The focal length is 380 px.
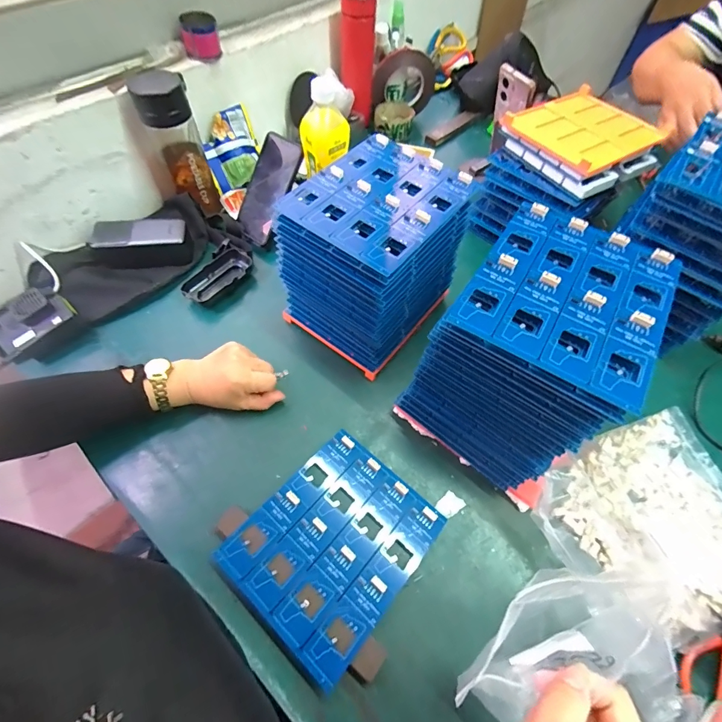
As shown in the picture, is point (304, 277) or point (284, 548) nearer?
point (284, 548)

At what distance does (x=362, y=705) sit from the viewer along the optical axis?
0.35m

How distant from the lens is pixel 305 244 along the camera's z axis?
432mm

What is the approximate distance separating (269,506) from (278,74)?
0.72m

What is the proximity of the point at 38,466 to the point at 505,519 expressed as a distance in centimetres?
100.5

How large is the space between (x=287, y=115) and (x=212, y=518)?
0.74 meters

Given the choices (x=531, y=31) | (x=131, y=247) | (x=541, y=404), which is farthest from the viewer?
(x=531, y=31)

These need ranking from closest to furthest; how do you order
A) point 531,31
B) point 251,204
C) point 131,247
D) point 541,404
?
point 541,404 < point 131,247 < point 251,204 < point 531,31

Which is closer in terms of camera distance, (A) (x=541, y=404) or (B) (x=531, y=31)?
(A) (x=541, y=404)

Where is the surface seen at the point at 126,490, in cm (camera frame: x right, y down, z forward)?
(-26.4, 14.6, 42.2)

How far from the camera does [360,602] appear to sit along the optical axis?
0.36 meters

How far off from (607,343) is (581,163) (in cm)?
33.3

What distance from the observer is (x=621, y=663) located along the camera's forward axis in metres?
0.32

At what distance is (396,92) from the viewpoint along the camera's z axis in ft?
2.78

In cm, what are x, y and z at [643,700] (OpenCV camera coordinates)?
(25.5, 30.5, 33.8)

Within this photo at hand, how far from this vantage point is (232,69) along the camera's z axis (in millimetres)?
615

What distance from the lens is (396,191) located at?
1.428ft

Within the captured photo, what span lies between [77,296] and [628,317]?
2.270ft

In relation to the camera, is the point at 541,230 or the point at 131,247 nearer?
the point at 541,230

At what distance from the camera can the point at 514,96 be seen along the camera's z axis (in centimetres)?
66.4

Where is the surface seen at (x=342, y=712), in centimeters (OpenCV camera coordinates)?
(-1.7, 32.1, 34.2)

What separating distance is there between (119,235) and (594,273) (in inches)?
25.08

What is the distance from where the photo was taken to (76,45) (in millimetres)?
504
